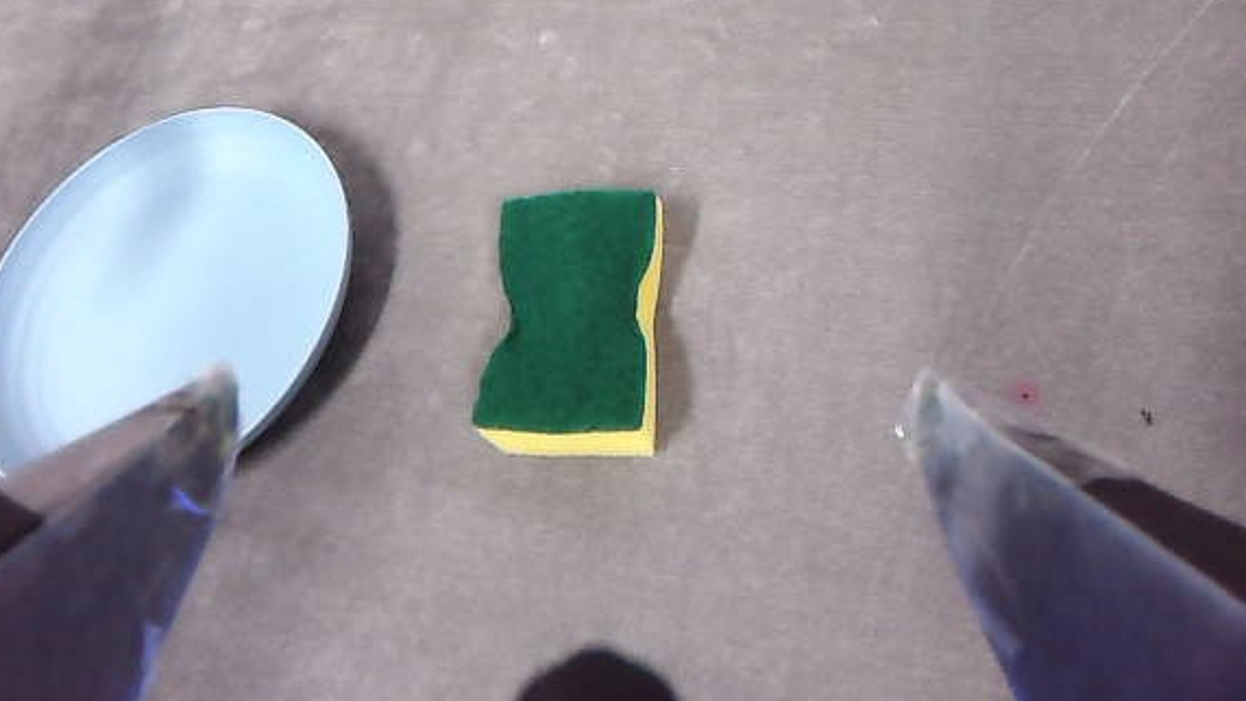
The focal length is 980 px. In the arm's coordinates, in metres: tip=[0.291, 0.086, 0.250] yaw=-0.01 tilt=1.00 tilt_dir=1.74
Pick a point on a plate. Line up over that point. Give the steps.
Plate: pixel (194, 251)
Going straight down, the gripper lands at: (768, 689)
Gap right in the picture: about -0.263 m
Gap up in the picture: about 0.205 m
Picture right, in the arm's axes = (cos(yaw), sin(yaw)) = (cos(-0.01), sin(-0.01)) = (1.000, -0.010)
Picture up, in the arm's axes = (-sin(yaw), cos(yaw)) = (0.010, 1.000)
Move = gap right * picture right + gap up * picture up = -0.263 * (1.000, -0.010) + 0.205 * (0.010, 1.000) = (-0.261, 0.208) m
Target = tip + move = (0.291, 0.086) + (-0.261, 0.208) = (0.030, 0.294) m
Length of the move = sqrt((-0.261)^2 + 0.208^2) = 0.334 m
Lined up already (within 0.02 m)? 0.334 >= 0.02, so no
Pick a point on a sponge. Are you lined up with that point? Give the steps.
Sponge: pixel (567, 388)
Going straight down, the gripper lands at: (768, 689)
Gap right in the picture: about -0.060 m
Gap up in the picture: about 0.096 m
Picture right, in the arm's axes = (cos(yaw), sin(yaw)) = (cos(-0.01), sin(-0.01)) = (1.000, -0.010)
Picture up, in the arm's axes = (-sin(yaw), cos(yaw)) = (0.010, 1.000)
Move = gap right * picture right + gap up * picture up = -0.060 * (1.000, -0.010) + 0.096 * (0.010, 1.000) = (-0.059, 0.097) m
Target = tip + move = (0.291, 0.086) + (-0.059, 0.097) = (0.232, 0.183) m
Length of the move = sqrt((-0.059)^2 + 0.097^2) = 0.114 m
Lined up (within 0.02 m)? 0.114 >= 0.02, so no
